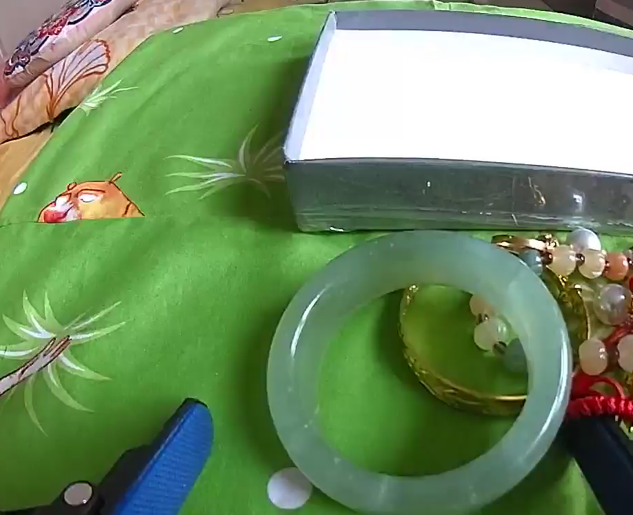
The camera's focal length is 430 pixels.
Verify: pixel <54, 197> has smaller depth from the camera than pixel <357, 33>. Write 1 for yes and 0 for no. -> 1
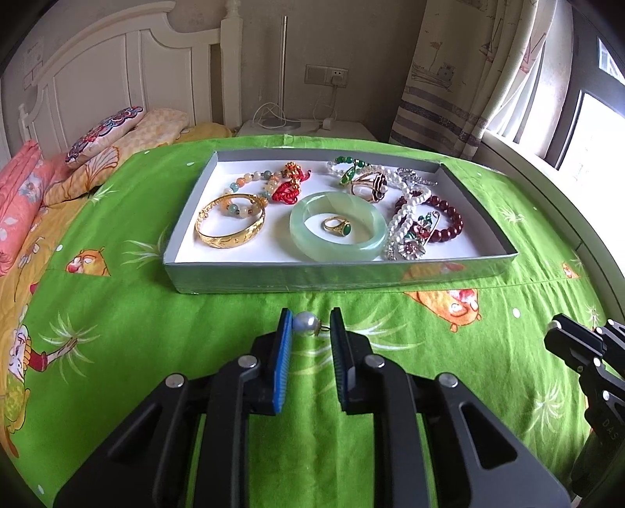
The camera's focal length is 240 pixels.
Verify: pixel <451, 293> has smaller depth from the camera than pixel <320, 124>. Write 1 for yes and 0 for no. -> 1
